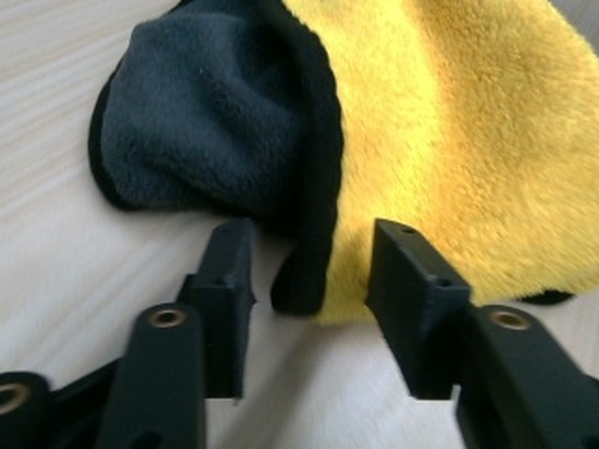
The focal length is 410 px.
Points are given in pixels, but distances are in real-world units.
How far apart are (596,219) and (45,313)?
5.81 inches

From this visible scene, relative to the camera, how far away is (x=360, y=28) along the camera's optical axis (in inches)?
4.70

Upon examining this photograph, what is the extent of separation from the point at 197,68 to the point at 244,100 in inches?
0.94

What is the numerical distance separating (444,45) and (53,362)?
147 millimetres

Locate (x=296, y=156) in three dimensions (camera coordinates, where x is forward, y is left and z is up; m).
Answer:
(0.107, 0.001, 0.018)

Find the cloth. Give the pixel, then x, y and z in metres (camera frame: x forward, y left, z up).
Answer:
(459, 141), at (0.120, -0.046, 0.024)

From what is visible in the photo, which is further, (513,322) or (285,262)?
(285,262)

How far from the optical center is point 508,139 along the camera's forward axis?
0.374 feet

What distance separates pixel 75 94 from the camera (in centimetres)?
15.7

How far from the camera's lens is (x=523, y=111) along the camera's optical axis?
11.1cm

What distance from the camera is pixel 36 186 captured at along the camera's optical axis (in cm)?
13.2

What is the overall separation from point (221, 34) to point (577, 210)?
11.0 cm

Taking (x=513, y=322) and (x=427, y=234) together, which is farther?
(x=427, y=234)

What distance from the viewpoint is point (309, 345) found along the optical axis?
0.417ft

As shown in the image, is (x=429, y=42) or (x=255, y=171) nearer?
(x=255, y=171)

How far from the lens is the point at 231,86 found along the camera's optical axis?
114 mm

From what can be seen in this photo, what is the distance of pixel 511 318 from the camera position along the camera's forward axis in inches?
2.78

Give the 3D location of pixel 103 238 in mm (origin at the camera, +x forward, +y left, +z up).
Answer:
(128, 64, -5)
